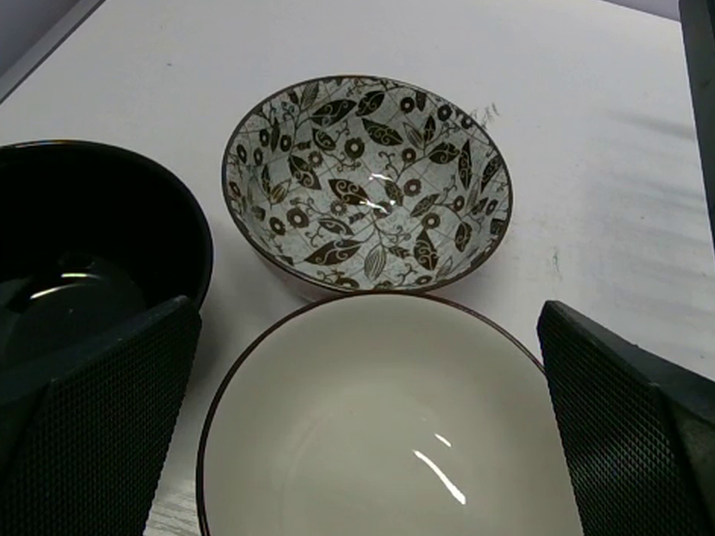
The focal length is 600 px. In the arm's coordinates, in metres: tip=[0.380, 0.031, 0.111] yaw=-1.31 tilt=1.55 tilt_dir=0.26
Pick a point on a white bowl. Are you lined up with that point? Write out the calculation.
White bowl: pixel (383, 463)
Spot straight below the gripper: (339, 429)
Offset right in the picture ≈ 0.017 m
Offset up in the picture ≈ -0.010 m
Picture right, in the arm's axes = (cos(yaw), sin(yaw)) = (cos(-1.31), sin(-1.31)) = (0.258, -0.966)
Picture up, in the arm's axes = (-sin(yaw), cos(yaw)) = (0.966, 0.258)
Move = offset right * picture right + offset up * picture up = 0.017 * (0.258, -0.966) + (-0.010) * (0.966, 0.258) = (-0.005, -0.019) m
New position = tip + move = (0.380, 0.031) + (-0.005, -0.019) = (0.375, 0.012) m
Distance to move = sqrt((-0.005)^2 + (-0.019)^2) = 0.01965 m
Lined up (within 0.02 m)? 0.01965 < 0.02, so yes
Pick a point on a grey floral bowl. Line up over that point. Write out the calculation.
Grey floral bowl: pixel (363, 182)
Spot straight below the gripper: (339, 429)
Offset right in the picture ≈ 0.004 m
Offset up in the picture ≈ 0.126 m
Picture right, in the arm's axes = (cos(yaw), sin(yaw)) = (cos(-1.31), sin(-1.31)) = (0.258, -0.966)
Picture up, in the arm's axes = (-sin(yaw), cos(yaw)) = (0.966, 0.258)
Move = offset right * picture right + offset up * picture up = 0.004 * (0.258, -0.966) + 0.126 * (0.966, 0.258) = (0.123, 0.029) m
New position = tip + move = (0.380, 0.031) + (0.123, 0.029) = (0.503, 0.060) m
Distance to move = sqrt(0.123^2 + 0.029^2) = 0.126 m
Lined up already (within 0.02 m)? 0.126 >= 0.02, so no
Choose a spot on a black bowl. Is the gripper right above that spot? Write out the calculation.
Black bowl: pixel (46, 243)
Spot straight below the gripper: (339, 429)
Offset right in the picture ≈ -0.122 m
Offset up in the picture ≈ 0.064 m
Picture right, in the arm's axes = (cos(yaw), sin(yaw)) = (cos(-1.31), sin(-1.31)) = (0.258, -0.966)
Picture up, in the arm's axes = (-sin(yaw), cos(yaw)) = (0.966, 0.258)
Move = offset right * picture right + offset up * picture up = -0.122 * (0.258, -0.966) + 0.064 * (0.966, 0.258) = (0.030, 0.134) m
New position = tip + move = (0.380, 0.031) + (0.030, 0.134) = (0.410, 0.165) m
Distance to move = sqrt(0.030^2 + 0.134^2) = 0.137 m
Lined up (within 0.02 m)? 0.137 >= 0.02, so no
